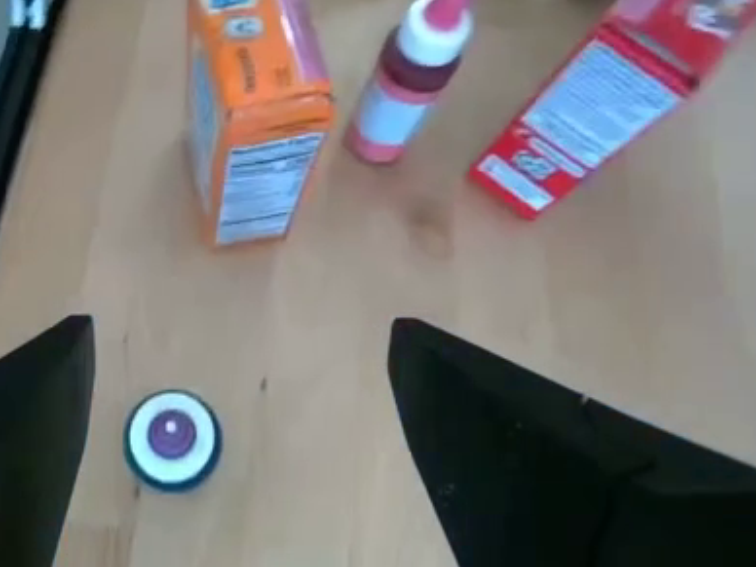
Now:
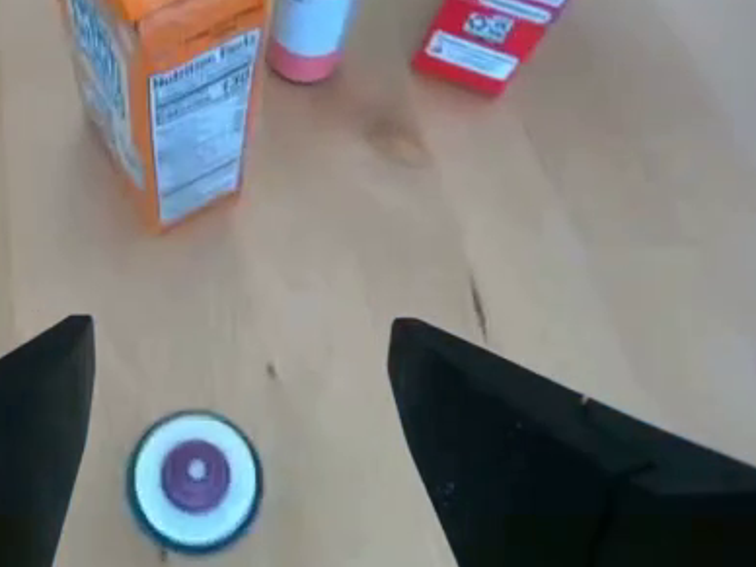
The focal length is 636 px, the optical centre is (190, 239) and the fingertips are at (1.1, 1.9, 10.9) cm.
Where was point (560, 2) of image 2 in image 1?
[595, 165]
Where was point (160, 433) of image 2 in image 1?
[155, 400]
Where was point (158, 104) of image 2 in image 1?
[233, 164]
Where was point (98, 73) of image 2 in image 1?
[200, 119]
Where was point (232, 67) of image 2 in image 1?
[297, 152]
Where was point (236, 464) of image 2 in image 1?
[202, 434]
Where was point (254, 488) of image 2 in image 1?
[211, 450]
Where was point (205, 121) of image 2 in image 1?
[267, 182]
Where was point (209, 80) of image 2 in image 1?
[276, 157]
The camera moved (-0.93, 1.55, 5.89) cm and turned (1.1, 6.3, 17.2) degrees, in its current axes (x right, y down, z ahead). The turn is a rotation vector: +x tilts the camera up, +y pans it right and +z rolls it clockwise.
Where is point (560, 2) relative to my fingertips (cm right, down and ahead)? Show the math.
Match in image 1: (595, 165)
Lens distortion: small
With the camera's turn undone = (595, 165) rotated by (-1.1, -6.3, -17.2) degrees = (468, 82)
Shift in x = 468 - 560 = -92 px
Pixels from centre = 468 - 190 = 278 px
Depth = (focal length * move right - pixels from centre * move ahead) / shift = (636 * (-0.93) - 278 * 5.89) / (-92) = (-591.48 - 1637.42) / (-92) = -2228.9 / (-92) = 24.2 cm
Right of the camera = (x - centre x) * depth / focal length = (560 - 190) * 24.2 / 636 = 14.1 cm
Down from the camera = (y - centre y) * depth / focal length = (2 - 239) * 24.2 / 636 = -9.0 cm
Offset = (right, down, depth) - fingertips = (14.1, -9.0, 24.2) - (1.1, 1.9, 10.9) = (13.0, -10.9, 13.3) cm
Between the fingers? no
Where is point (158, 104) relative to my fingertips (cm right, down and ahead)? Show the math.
Match in image 1: (233, 164)
Lens distortion: small
With the camera's turn undone = (233, 164) rotated by (-1.1, -6.3, -17.2) degrees = (142, 177)
Shift in y = 177 - 104 = 73 px
Pixels from centre = 177 - 239 = -62 px
Depth = (focal length * move down - pixels from centre * move ahead) / shift = (636 * 1.55 - (-62) * 5.89) / 73 = (985.8 - (-365.18)) / 73 = 1350.98 / 73 = 18.5 cm
Right of the camera = (x - centre x) * depth / focal length = (158 - 190) * 18.5 / 636 = -0.9 cm
Down from the camera = (y - centre y) * depth / focal length = (104 - 239) * 18.5 / 636 = -3.9 cm
Offset = (right, down, depth) - fingertips = (-0.9, -3.9, 18.5) - (1.1, 1.9, 10.9) = (-2.0, -5.8, 7.6) cm
Between the fingers? no
